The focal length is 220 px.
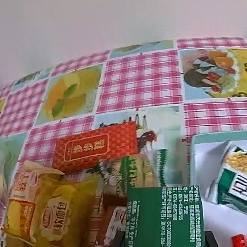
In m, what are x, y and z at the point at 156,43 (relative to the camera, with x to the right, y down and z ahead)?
(0.056, -0.150, 0.394)

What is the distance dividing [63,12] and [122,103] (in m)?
0.233

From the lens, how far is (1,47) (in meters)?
0.452

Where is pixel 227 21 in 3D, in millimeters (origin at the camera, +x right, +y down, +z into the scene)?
(173, -197, 347)

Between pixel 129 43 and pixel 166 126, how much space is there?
0.221 m

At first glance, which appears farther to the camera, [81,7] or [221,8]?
[81,7]

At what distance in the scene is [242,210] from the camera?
165mm

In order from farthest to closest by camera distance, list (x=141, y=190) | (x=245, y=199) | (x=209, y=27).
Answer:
(x=209, y=27)
(x=245, y=199)
(x=141, y=190)

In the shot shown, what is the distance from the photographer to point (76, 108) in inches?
13.71

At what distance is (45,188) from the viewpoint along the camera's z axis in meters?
0.227

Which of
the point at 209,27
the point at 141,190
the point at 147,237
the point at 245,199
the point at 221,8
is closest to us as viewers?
the point at 147,237

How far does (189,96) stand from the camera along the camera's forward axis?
29.4 centimetres

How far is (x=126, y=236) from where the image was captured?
0.323 feet

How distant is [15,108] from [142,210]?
0.406m

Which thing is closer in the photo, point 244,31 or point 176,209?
point 176,209

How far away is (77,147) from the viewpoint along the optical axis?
27.8cm

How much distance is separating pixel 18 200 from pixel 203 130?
0.228 meters

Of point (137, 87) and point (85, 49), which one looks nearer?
point (137, 87)

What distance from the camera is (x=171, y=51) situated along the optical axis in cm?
36.3

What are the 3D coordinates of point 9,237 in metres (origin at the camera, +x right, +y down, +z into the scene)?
(-0.155, 0.133, 0.233)

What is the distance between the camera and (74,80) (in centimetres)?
39.7

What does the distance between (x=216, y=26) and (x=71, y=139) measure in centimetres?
31.3

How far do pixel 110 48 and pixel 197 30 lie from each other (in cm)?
16.7
